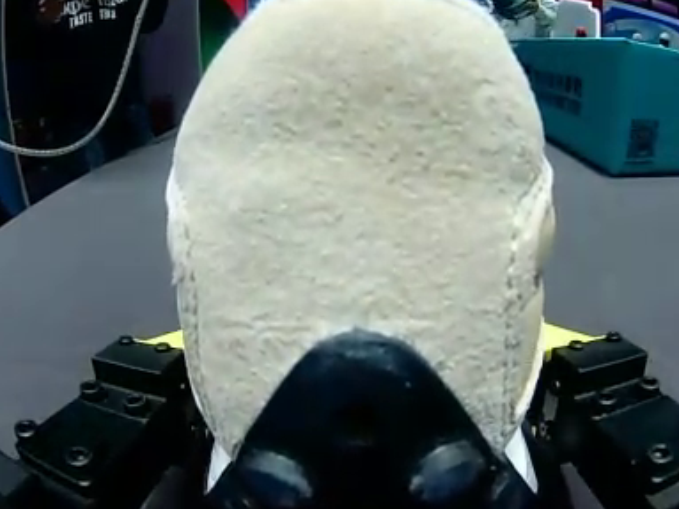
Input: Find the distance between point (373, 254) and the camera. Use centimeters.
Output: 5.0 centimeters
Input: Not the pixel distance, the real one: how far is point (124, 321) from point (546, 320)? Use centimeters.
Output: 20.0 centimeters
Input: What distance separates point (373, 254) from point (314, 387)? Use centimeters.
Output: 2.0 centimeters
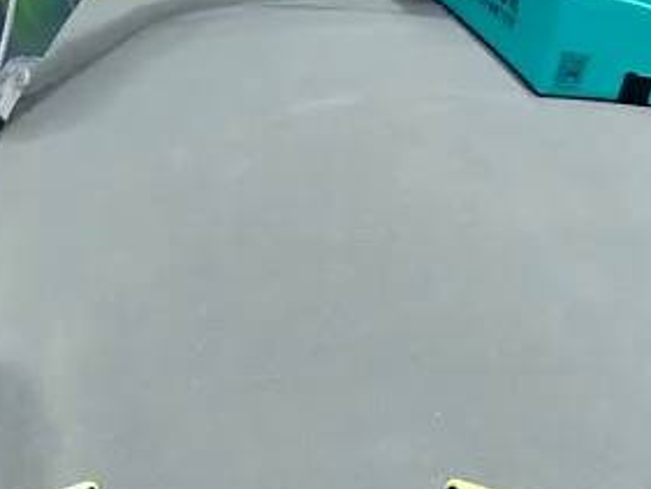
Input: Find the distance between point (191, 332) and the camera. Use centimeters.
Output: 28.6 centimeters
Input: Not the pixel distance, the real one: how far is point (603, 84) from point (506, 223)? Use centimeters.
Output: 30.4 centimeters
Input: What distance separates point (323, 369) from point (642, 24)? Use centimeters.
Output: 53.4 centimeters
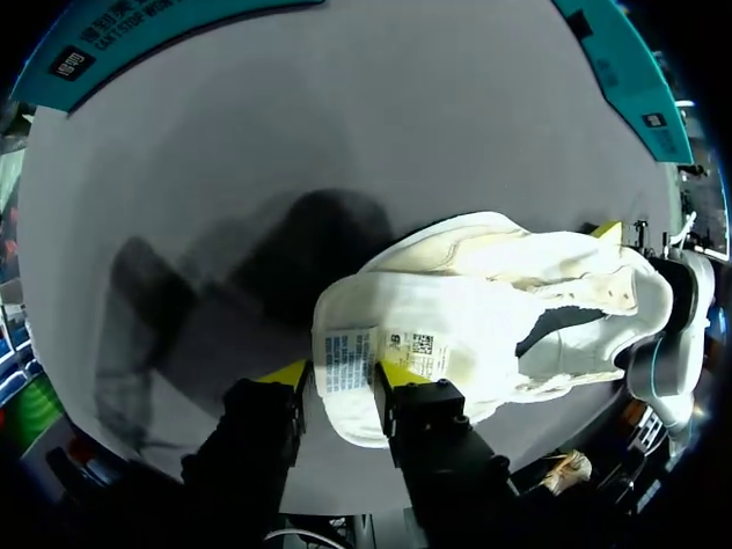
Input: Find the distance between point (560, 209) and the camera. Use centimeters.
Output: 16.6 centimeters
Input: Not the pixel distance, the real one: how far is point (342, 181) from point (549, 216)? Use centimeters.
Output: 17.7 centimeters
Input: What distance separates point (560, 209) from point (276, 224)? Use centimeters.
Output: 23.6 centimeters
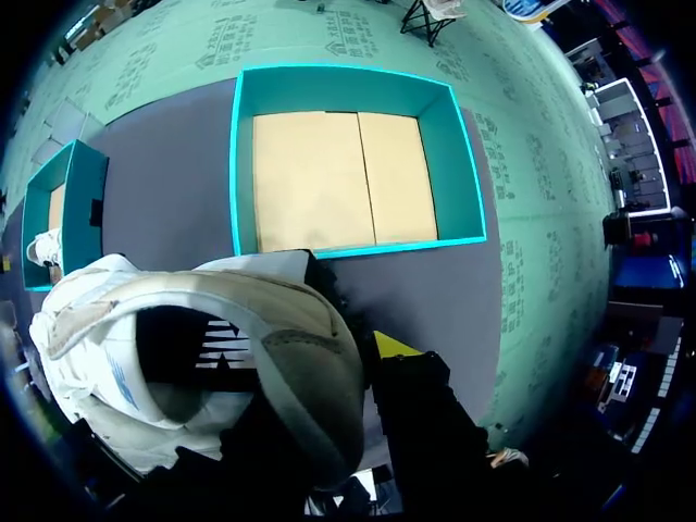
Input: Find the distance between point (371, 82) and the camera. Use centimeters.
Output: 31.9 centimeters
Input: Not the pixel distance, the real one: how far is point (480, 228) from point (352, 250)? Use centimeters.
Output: 22.2 centimeters
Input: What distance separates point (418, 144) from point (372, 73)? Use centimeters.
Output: 20.1 centimeters
